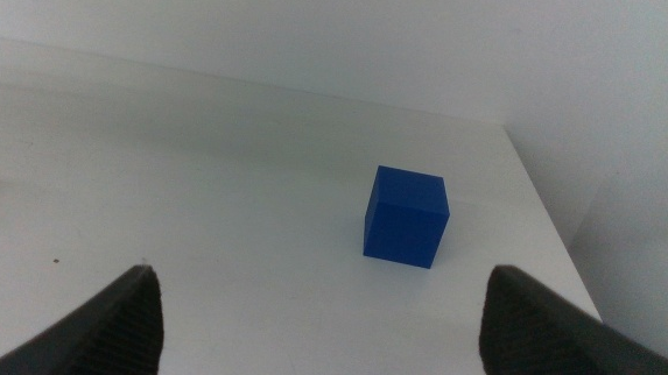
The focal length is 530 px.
width (the blue cube) (centimetres) = 5.3
the blue cube observed depth (centimetres) = 35.8
